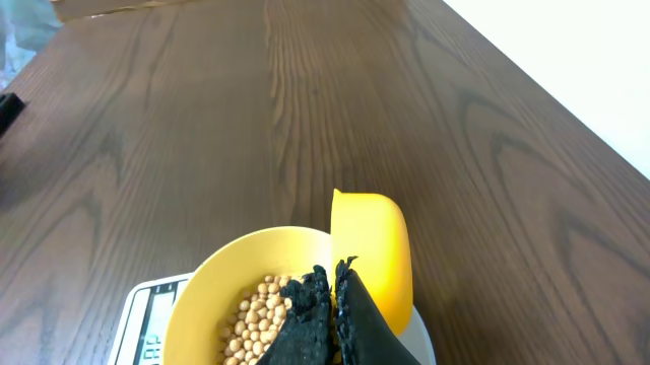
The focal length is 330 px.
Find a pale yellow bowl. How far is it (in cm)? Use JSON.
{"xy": [280, 249], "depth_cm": 21.8}
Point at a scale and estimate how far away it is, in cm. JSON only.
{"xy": [152, 297], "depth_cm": 25.8}
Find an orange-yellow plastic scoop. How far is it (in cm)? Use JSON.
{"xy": [369, 226], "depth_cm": 12.4}
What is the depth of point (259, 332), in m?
0.20
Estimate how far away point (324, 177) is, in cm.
35.2
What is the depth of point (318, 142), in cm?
39.0
